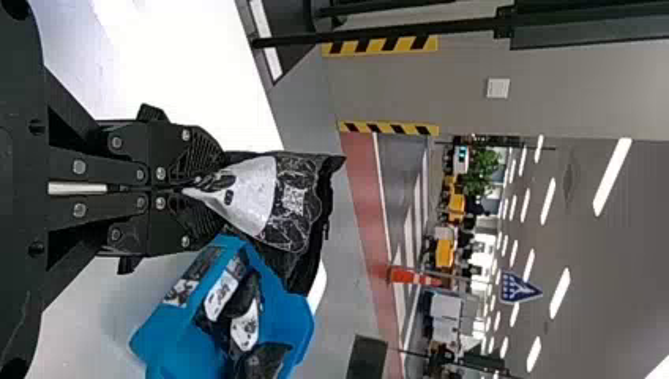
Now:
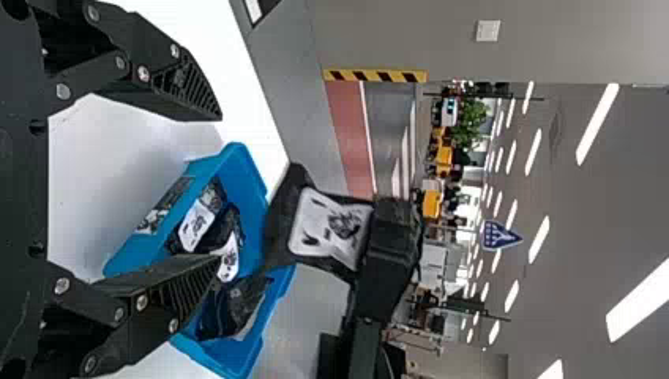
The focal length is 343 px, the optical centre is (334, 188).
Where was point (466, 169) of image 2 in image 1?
[479, 217]
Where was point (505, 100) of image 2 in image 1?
[517, 149]
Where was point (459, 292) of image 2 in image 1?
[477, 348]
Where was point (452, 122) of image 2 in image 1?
[463, 169]
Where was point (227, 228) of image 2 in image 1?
[249, 294]
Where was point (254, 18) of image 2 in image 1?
[275, 76]
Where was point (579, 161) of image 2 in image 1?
[597, 212]
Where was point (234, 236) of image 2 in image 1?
[255, 302]
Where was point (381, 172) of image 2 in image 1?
[393, 221]
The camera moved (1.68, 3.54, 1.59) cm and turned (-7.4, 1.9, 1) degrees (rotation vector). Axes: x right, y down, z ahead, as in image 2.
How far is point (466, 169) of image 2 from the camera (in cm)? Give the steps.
Match in image 1: (479, 217)
Lens distortion: small
With the camera's turn undone = (479, 217) rotated by (7.4, -1.9, -1) degrees = (466, 170)
Disparity in y = 170 − 169 = 1 px, too small to triangulate
Estimated depth ≈ 761.2 cm
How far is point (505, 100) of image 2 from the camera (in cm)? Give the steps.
Match in image 1: (517, 149)
Lens distortion: small
With the camera's turn undone = (517, 149) rotated by (7.4, -1.9, -1) degrees = (506, 101)
Disparity in x = 506 − 505 = 1 px, too small to triangulate
Estimated depth ≈ 723.6 cm
